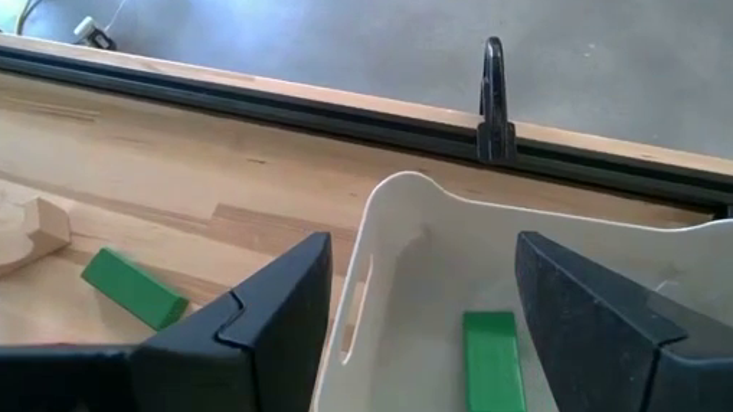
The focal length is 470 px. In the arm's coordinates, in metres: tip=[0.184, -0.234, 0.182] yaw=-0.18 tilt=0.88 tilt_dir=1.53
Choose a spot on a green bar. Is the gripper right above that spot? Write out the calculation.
Green bar: pixel (493, 365)
Going straight down, the gripper lands at: (456, 360)
Gap right in the image ≈ 0.020 m
Gap up in the image ≈ -0.004 m
Image right, in the arm's axes = (cos(yaw), sin(yaw)) = (cos(-0.18), sin(-0.18)) = (0.984, -0.179)
Image up, in the arm's axes = (-sin(yaw), cos(yaw)) = (0.179, 0.984)
Move = gap right × image right + gap up × image up = 0.020 × (0.984, -0.179) + (-0.004) × (0.179, 0.984) = (0.019, -0.008) m
Goal = tip + move = (0.184, -0.234) + (0.019, -0.008) = (0.203, -0.242) m
Distance to move = √(0.019² + (-0.008)²) = 0.021 m
Lined up (within 0.02 m)? 0.021 ≥ 0.02, so no
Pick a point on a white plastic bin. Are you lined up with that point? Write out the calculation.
White plastic bin: pixel (390, 222)
Going straight down, the gripper lands at: (456, 360)
Gap right in the image ≈ -0.031 m
Gap up in the image ≈ 0.072 m
Image right, in the arm's axes = (cos(yaw), sin(yaw)) = (cos(-0.18), sin(-0.18)) = (0.984, -0.179)
Image up, in the arm's axes = (-sin(yaw), cos(yaw)) = (0.179, 0.984)
Move = gap right × image right + gap up × image up = -0.031 × (0.984, -0.179) + 0.072 × (0.179, 0.984) = (-0.018, 0.076) m
Goal = tip + move = (0.184, -0.234) + (-0.018, 0.076) = (0.166, -0.158) m
Distance to move = √((-0.018)² + 0.076²) = 0.078 m
Lined up (within 0.02 m)? 0.078 ≥ 0.02, so no
